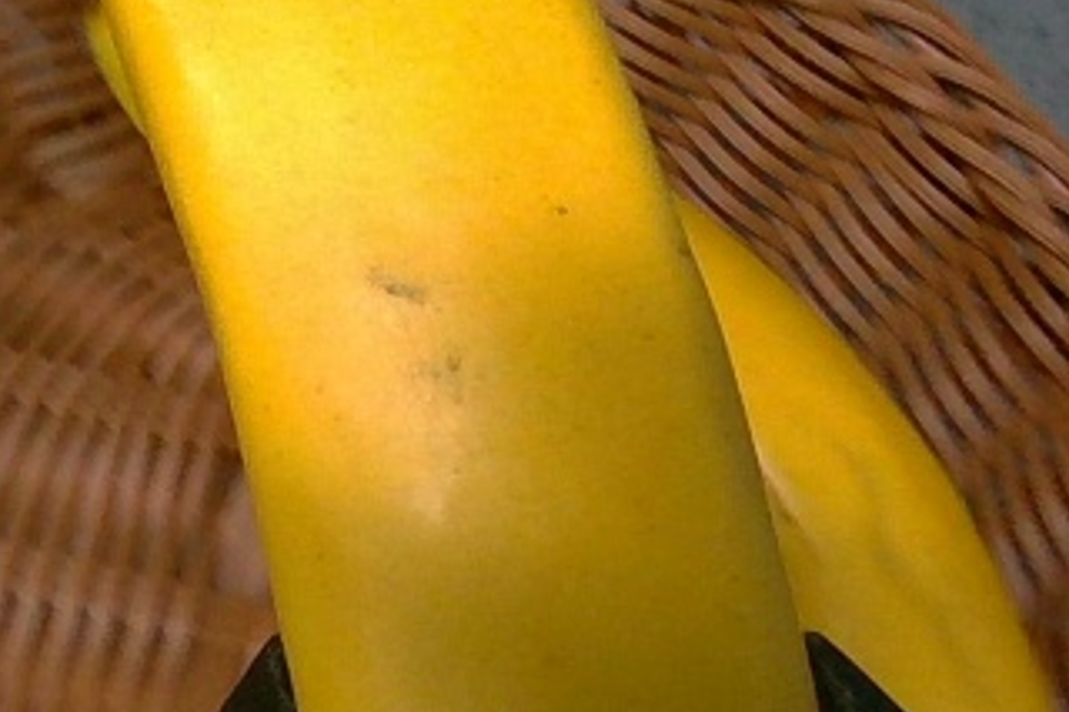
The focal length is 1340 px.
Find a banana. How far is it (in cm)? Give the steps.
Location: (422, 319)
Edges: (233, 394), (708, 299)
Apparent size = √((708 - 233)² + (394 - 299)²) = 484 px
Physical size ≈ 3.1 cm
Depth = focal length · physical size / apparent size = 1340 · 3.1 / 484 = 8.6 cm
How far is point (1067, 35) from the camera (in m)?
0.308
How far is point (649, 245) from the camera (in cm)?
8.3
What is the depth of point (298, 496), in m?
0.080
